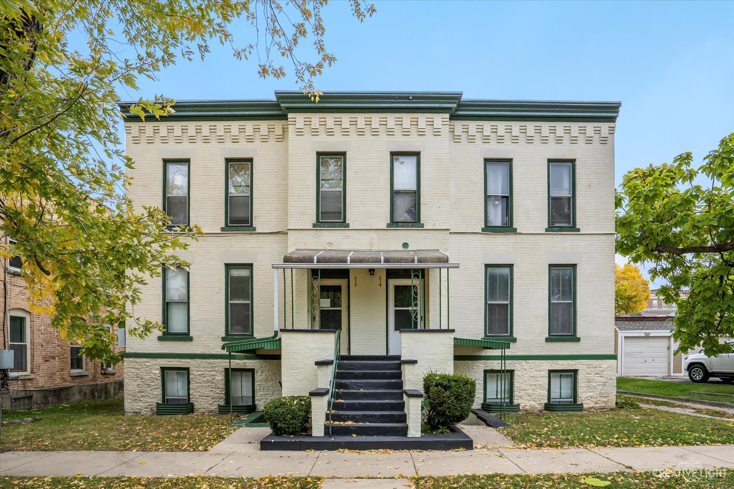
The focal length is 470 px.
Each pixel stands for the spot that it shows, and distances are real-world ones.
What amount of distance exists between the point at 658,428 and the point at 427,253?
6.09 metres

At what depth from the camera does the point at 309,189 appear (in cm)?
1238

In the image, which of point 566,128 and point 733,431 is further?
point 566,128

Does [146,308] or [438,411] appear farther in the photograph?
[146,308]

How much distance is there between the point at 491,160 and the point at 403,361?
623cm

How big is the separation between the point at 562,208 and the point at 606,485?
8186 millimetres

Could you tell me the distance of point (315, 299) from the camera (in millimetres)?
12500

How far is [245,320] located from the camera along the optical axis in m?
12.8

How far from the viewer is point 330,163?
12.6 metres

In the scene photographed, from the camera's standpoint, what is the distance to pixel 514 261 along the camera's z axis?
12.8 m

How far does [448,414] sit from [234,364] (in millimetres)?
6183

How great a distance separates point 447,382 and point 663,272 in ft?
31.3

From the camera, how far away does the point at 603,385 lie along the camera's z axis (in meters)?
12.7

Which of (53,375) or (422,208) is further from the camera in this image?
(53,375)

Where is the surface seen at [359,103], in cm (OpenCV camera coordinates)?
(-20, -367, 1239)

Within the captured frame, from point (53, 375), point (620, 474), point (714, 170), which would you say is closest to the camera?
point (620, 474)

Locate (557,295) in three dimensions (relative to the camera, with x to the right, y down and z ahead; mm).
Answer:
(5193, 1402, 12945)

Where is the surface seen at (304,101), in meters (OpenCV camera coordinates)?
(-1.60, -3.68, 12.22)

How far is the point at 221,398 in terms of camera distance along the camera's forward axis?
12562 mm

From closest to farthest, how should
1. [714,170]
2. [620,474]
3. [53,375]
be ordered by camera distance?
[620,474]
[714,170]
[53,375]

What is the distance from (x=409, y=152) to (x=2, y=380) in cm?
1322

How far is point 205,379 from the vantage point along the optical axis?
12.6m

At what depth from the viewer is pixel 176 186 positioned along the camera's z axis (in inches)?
516
